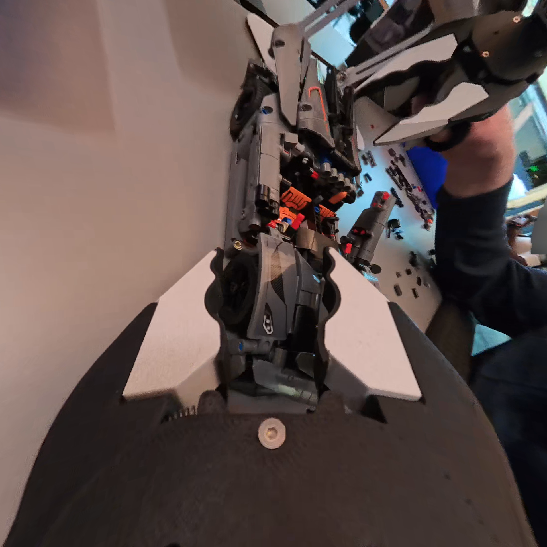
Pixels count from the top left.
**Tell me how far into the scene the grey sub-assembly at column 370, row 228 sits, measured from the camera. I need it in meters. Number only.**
0.183

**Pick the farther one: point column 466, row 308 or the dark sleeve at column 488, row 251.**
point column 466, row 308

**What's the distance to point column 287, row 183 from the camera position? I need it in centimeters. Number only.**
15.6

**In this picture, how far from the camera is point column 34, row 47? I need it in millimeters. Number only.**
124

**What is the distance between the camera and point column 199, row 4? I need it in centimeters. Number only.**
23.1

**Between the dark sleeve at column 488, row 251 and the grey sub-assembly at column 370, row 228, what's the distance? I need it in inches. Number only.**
12.9

